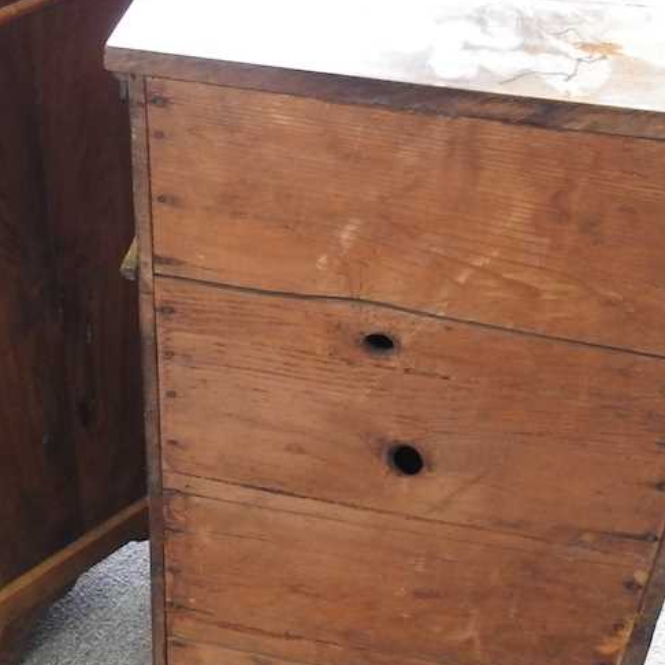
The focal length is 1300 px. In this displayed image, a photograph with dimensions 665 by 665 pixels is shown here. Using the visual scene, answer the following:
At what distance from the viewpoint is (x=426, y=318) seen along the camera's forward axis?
972 mm

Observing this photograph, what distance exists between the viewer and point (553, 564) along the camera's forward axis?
1.10m

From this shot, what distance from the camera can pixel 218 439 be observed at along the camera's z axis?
1.09 m

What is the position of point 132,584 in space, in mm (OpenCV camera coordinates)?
(-243, 307, 1563)

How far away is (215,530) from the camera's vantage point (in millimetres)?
1160

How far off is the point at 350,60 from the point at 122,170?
439mm

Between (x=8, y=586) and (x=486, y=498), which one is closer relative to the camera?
(x=486, y=498)

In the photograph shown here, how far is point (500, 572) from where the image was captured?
3.68ft

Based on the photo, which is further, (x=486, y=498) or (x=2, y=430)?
(x=2, y=430)

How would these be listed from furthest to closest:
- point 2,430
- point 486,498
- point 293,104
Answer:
1. point 2,430
2. point 486,498
3. point 293,104

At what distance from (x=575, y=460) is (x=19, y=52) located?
1.87 ft

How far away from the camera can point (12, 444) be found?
4.29 feet

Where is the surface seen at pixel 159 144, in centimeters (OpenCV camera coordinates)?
(-12, -13, 92)

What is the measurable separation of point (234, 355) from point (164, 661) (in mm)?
407

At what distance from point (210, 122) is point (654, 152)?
0.30 m

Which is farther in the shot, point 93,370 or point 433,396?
point 93,370

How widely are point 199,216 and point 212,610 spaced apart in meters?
0.44

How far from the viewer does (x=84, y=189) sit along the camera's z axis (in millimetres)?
1230

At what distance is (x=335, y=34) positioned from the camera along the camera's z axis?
90cm

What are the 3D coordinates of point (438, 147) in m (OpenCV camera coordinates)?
(0.07, -0.12, 0.88)

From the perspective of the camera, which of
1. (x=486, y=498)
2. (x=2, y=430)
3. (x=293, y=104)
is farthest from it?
(x=2, y=430)

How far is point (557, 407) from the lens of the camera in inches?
39.5

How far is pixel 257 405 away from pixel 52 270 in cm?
31
